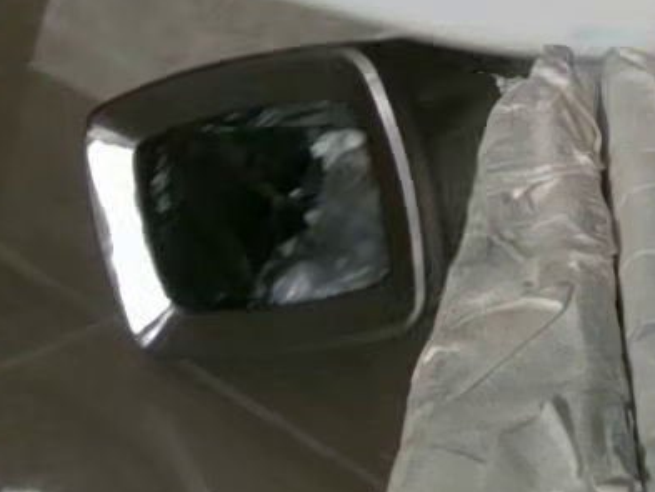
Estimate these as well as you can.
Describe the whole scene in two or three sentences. A dark, squarish container with a shiny rim stands on a brownish-grey tiled floor, seen from above. Its opening shows a dark interior with some crinkled, greyish material inside. Gripper fingers wrapped in wrinkled silvery-grey material come in from the right, and a smooth white surface is partly visible at the top.
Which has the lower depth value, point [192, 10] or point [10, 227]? point [10, 227]
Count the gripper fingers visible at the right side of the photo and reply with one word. Two
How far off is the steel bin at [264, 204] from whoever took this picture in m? 0.749
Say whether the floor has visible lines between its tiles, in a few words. Yes, faint lines are visible.
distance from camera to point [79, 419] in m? 0.640
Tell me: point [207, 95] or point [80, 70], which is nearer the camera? point [207, 95]
